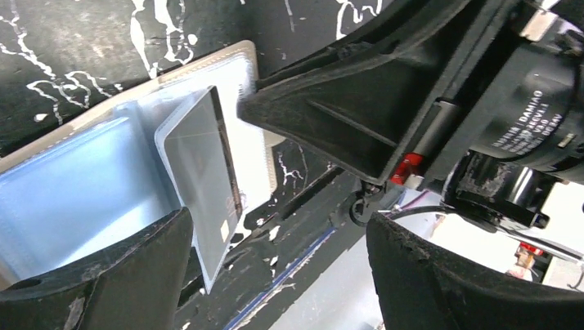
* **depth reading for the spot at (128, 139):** 15.4 cm.
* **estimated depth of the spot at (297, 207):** 30.0 cm.
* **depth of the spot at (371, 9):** 27.0 cm.
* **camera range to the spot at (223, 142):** 18.5 cm.
